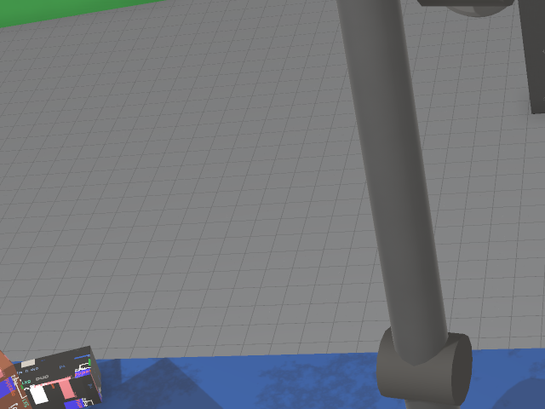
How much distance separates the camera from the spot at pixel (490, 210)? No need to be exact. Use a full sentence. In camera coordinates, the spot at pixel (490, 210) has a depth of 2.8 m.
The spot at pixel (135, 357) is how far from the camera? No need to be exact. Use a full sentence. The distance between the lens and the spot at pixel (135, 357) is 2.7 m.
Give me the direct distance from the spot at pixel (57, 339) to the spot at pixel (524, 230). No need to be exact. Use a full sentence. The estimated distance from the spot at pixel (524, 230) to the spot at pixel (57, 339) is 0.9 m.
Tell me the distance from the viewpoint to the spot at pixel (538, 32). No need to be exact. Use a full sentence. The spot at pixel (538, 32) lies at roughly 2.9 m from the camera.
